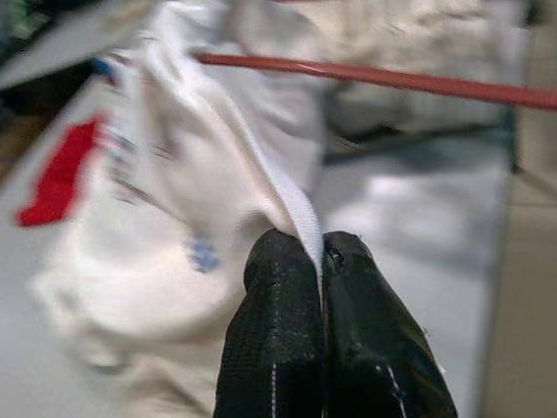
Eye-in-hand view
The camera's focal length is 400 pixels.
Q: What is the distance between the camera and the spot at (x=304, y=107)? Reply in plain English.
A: The depth is 26.4 centimeters.
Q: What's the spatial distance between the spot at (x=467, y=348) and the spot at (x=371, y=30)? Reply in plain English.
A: Roughly 21.5 centimeters in a straight line.
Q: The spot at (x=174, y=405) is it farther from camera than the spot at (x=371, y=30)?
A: Nope.
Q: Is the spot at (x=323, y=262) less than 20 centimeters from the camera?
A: Yep.
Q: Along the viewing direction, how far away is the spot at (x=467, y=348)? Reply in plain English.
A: 19.7 centimeters from the camera.
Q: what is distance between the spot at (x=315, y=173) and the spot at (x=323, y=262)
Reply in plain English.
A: Looks like 23.9 centimeters.
